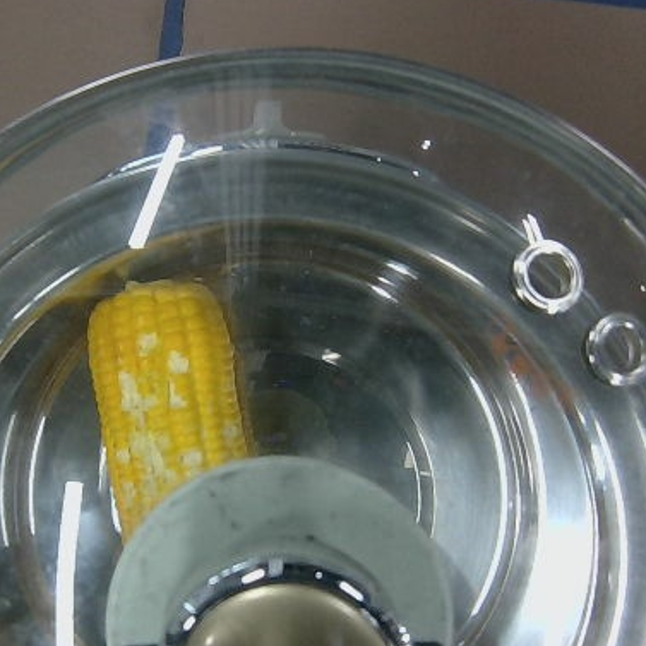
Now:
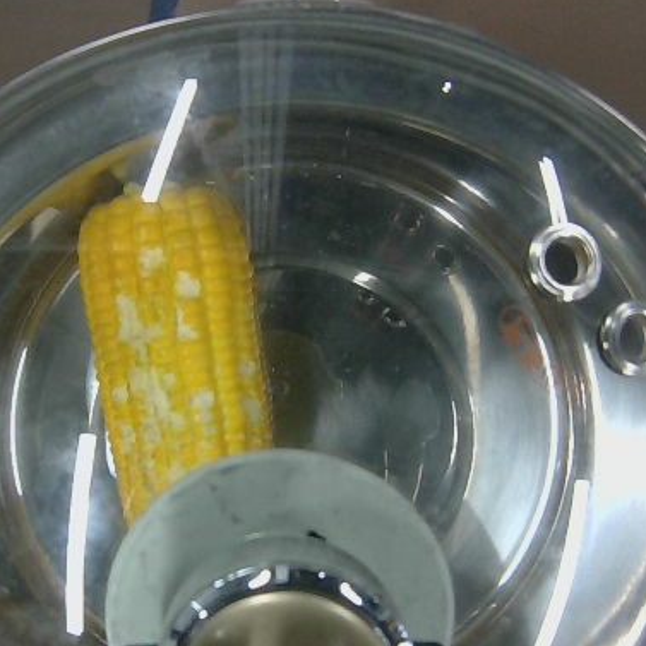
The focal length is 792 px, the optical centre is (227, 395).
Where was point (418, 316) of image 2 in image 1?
[379, 387]
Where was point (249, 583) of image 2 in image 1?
moved
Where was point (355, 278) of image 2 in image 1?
[322, 356]
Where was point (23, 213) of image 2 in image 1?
[42, 306]
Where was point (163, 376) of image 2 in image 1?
[158, 439]
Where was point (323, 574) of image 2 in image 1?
moved
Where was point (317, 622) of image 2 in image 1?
moved
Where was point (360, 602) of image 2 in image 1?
moved
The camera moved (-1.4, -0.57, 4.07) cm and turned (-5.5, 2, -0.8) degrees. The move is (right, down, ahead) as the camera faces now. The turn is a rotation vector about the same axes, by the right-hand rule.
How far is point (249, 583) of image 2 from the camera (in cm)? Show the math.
In image 1: it moved, so can't triangulate
Depth ≈ 13.1 cm
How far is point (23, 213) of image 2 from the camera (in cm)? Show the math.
In image 1: (42, 306)
Lens distortion: small
Without the rotation = (42, 306) rotated by (5.5, -2, 0.8) degrees = (11, 224)
Shift in x = 11 - 23 = -12 px
Pixels from centre = 11 - 227 = -216 px
Depth = (focal length × move right - pixels from centre × move ahead) / shift = (792 × (-1.4) - (-216) × 4.07) / (-12) = (-1108.8 - (-879.12)) / (-12) = -229.68 / (-12) = 19.1 cm
